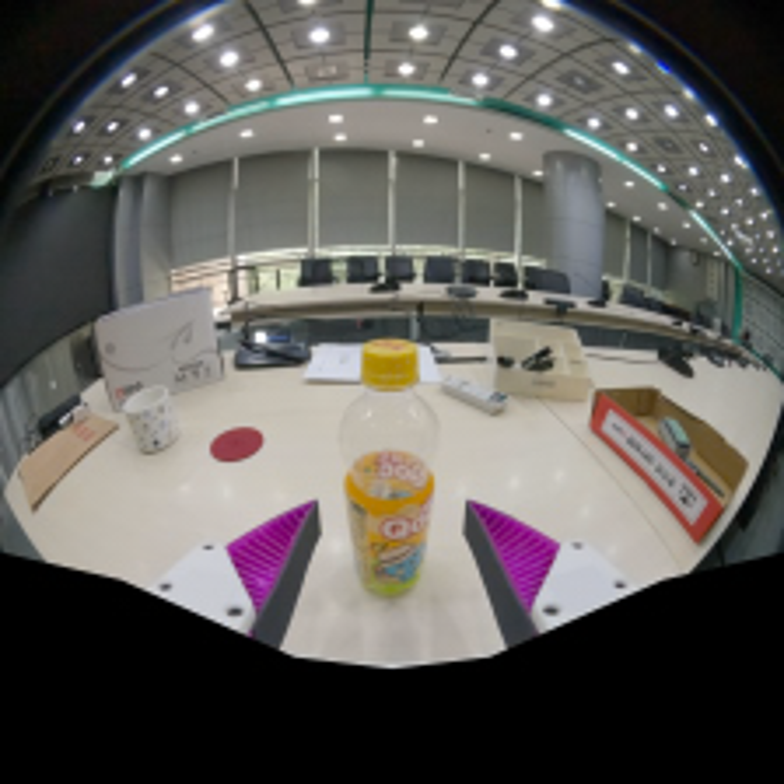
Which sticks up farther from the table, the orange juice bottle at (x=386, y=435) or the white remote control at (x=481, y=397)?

orange juice bottle

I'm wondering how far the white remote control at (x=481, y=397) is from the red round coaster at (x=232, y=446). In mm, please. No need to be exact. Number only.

426

